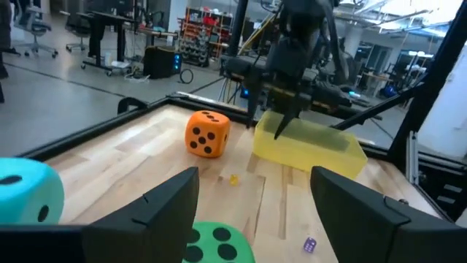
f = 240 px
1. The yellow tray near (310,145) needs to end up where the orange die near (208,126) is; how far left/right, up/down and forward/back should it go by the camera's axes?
22.1 cm left, 4.1 cm up and 3.1 cm back
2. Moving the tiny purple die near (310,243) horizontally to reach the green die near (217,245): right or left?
Left
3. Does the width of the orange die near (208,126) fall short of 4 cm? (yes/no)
No
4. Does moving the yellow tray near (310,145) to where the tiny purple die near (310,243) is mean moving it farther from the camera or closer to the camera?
Closer
